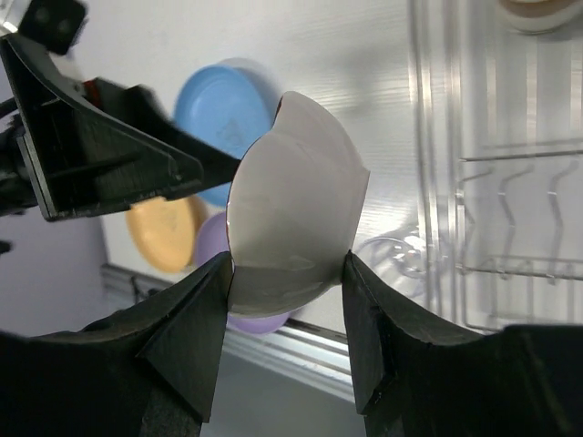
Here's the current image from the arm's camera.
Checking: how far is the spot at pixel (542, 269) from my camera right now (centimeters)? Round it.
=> Estimated at 34 centimeters.
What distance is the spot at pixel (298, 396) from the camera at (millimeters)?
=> The depth is 562 millimeters.
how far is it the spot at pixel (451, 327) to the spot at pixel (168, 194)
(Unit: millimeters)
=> Roughly 176 millimeters.
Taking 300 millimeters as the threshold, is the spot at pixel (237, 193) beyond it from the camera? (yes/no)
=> no
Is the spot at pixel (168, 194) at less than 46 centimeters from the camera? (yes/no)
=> yes
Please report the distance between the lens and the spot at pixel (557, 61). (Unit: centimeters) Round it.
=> I'd estimate 30 centimeters.
